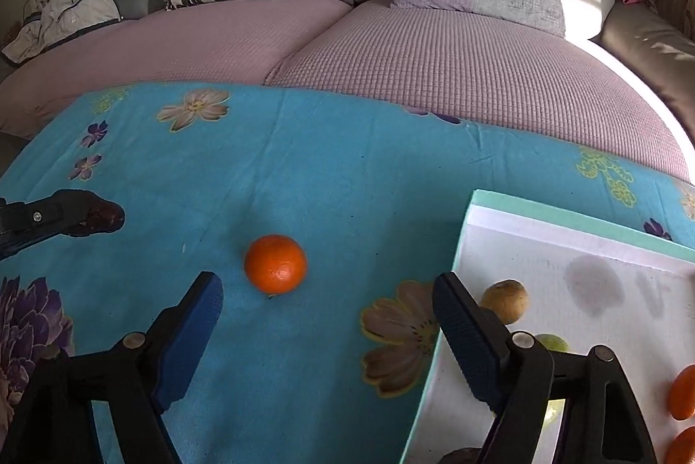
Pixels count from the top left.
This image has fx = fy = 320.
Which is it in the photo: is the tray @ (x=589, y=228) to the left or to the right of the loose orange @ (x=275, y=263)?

right

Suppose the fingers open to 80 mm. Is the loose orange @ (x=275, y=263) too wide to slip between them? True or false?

false

